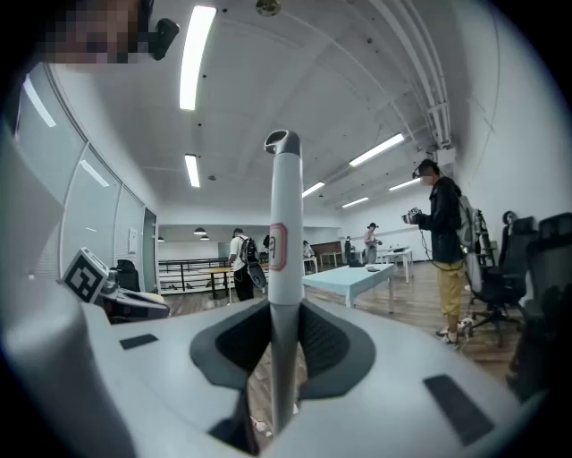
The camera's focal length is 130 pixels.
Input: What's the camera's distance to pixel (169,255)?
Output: 523cm
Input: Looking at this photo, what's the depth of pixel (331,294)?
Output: 287cm
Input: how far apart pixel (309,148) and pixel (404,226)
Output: 467cm
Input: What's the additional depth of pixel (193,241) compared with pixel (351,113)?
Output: 395cm
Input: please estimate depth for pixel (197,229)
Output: 476cm
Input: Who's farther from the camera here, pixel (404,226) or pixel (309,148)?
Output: pixel (404,226)
